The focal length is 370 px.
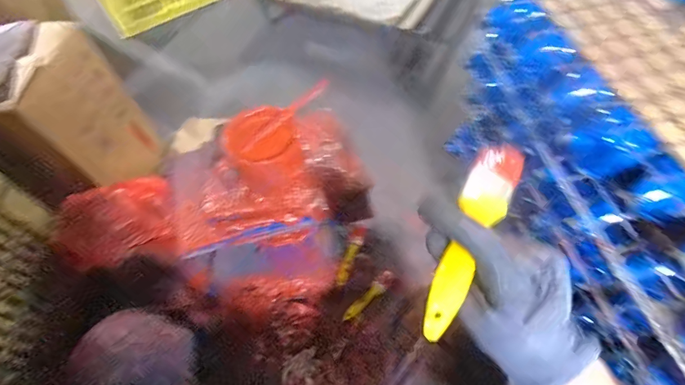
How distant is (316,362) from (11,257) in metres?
0.634

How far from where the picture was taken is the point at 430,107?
4.622 feet

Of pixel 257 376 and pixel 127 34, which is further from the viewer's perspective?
pixel 127 34

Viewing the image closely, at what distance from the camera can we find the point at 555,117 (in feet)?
1.706

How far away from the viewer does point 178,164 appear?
0.801 meters

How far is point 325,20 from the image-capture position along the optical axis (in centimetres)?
171.2

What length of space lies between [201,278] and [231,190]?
1.015 ft

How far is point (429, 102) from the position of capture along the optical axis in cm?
141.4

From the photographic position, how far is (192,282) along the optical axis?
885mm

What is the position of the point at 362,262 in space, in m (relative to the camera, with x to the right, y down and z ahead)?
(0.049, 0.170, 0.898)

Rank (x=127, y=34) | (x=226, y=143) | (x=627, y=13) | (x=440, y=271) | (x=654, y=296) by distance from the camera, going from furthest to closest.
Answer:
(x=127, y=34) → (x=226, y=143) → (x=627, y=13) → (x=654, y=296) → (x=440, y=271)

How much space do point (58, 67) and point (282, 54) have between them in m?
1.025

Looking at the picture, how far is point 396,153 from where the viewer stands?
1491 millimetres

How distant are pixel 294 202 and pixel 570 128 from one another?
454 millimetres

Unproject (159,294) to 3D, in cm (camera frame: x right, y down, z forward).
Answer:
(-43.4, 24.2, 87.4)

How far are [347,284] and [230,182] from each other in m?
0.370

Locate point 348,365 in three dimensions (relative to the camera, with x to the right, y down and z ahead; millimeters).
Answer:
(13, 383, 812)

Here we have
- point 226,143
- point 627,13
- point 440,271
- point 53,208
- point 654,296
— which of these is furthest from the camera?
point 53,208

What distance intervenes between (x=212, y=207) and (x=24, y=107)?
0.440 metres

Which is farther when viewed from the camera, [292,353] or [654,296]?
[292,353]

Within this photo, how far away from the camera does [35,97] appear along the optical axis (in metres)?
0.771

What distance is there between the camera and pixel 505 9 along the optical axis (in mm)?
576

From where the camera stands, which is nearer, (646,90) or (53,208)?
(646,90)
